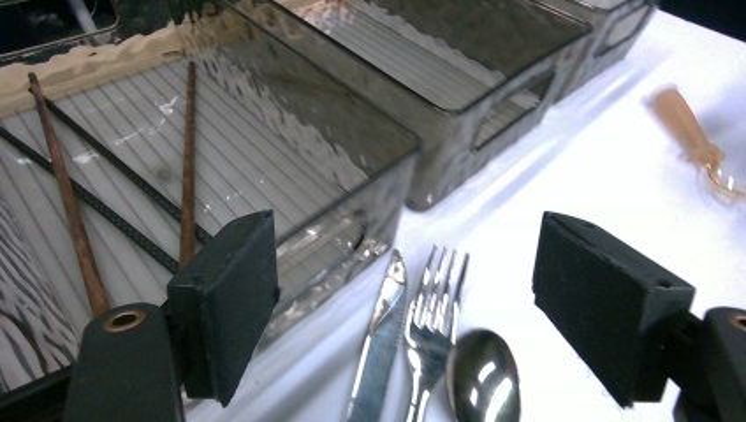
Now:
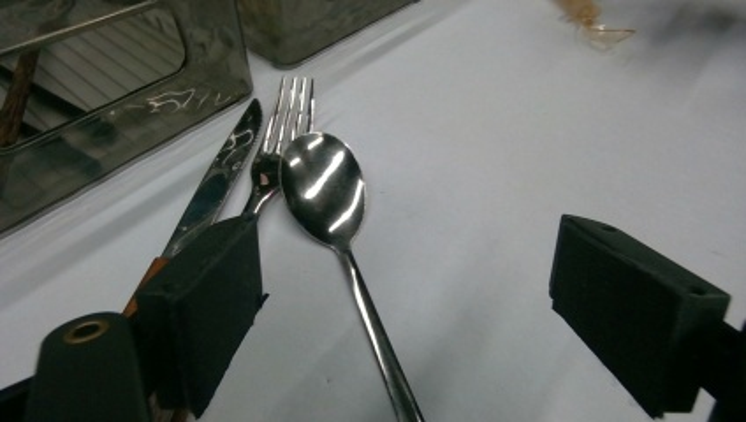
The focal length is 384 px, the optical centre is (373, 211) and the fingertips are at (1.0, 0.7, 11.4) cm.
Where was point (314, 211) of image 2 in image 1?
[474, 411]
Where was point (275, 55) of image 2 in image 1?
[412, 198]
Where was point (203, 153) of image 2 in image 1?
[354, 319]
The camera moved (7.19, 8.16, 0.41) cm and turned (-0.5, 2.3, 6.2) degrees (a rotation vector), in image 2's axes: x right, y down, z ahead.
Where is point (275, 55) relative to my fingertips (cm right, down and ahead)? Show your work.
In image 1: (412, 198)
Lens distortion: small
With the camera's turn undone = (412, 198) rotated by (0.5, -2.3, -6.2) degrees = (395, 191)
Disparity in y = 191 − 55 = 136 px
Pixels from centre = 191 − 211 = -20 px
Depth = (focal length × move down − pixels from centre × move ahead) / disparity = (384 × 8.16 − (-20) × 0.41) / 136 = (3133.44 − (-8.2)) / 136 = 3141.64 / 136 = 23.1 cm
Right of the camera = (x − centre x) × depth / focal length = (275 − 373) × 23.1 / 384 = -5.9 cm
Down from the camera = (y − centre y) × depth / focal length = (55 − 211) × 23.1 / 384 = -9.4 cm
From the fingertips = (right, down, depth) − fingertips = (-5.9, -9.4, 23.1) − (1.0, 0.7, 11.4) = (-6.9, -10.1, 11.7) cm
Between the fingers? no
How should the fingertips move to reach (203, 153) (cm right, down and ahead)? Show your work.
In image 1: (354, 319)
Lens distortion: small
With the camera's turn undone = (354, 319) rotated by (0.5, -2.3, -6.2) degrees = (350, 318)
Disparity in y = 318 − 153 = 165 px
Pixels from centre = 318 − 211 = 107 px
Depth = (focal length × move down − pixels from centre × move ahead) / disparity = (384 × 8.16 − 107 × 0.41) / 165 = (3133.44 − 43.87) / 165 = 3089.57 / 165 = 18.7 cm
Right of the camera = (x − centre x) × depth / focal length = (203 − 373) × 18.7 / 384 = -8.3 cm
Down from the camera = (y − centre y) × depth / focal length = (153 − 211) × 18.7 / 384 = -2.8 cm
From the fingertips = (right, down, depth) − fingertips = (-8.3, -2.8, 18.7) − (1.0, 0.7, 11.4) = (-9.3, -3.5, 7.3) cm
Between the fingers? no
